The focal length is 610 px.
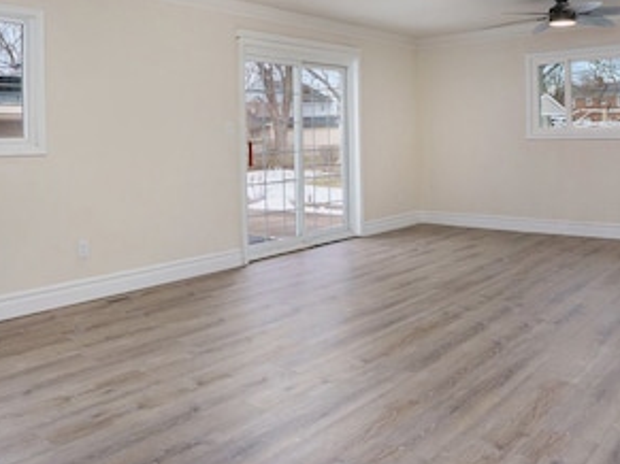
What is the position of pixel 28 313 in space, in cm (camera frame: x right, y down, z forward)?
(-198, 55, 438)

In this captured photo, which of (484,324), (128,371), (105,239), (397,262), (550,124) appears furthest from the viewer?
(550,124)

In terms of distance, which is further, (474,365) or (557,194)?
(557,194)

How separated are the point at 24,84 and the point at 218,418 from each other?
9.37 feet

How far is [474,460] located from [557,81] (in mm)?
5719

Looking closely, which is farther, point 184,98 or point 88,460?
point 184,98

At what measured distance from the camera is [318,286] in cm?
503

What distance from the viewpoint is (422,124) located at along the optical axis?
8.12 meters

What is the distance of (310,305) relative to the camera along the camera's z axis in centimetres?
449

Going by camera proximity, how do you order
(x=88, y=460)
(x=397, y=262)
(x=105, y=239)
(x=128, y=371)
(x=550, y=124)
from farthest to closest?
1. (x=550, y=124)
2. (x=397, y=262)
3. (x=105, y=239)
4. (x=128, y=371)
5. (x=88, y=460)

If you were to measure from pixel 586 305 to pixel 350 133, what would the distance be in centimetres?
352

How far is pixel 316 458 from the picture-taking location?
2451 mm

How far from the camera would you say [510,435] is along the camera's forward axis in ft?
8.60

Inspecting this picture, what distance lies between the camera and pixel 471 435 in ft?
8.60

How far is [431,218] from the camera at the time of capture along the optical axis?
8.29m

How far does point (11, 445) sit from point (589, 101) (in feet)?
21.3

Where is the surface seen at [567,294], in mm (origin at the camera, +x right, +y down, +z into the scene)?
(1882, 430, 4646)

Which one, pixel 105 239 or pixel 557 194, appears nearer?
pixel 105 239

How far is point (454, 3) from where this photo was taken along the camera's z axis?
5719 mm

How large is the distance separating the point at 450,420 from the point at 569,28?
213 inches

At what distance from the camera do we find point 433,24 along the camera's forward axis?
683 centimetres

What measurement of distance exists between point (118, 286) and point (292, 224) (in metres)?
2.17

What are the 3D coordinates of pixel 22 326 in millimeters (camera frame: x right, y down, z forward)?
(-1896, 601, 4120)
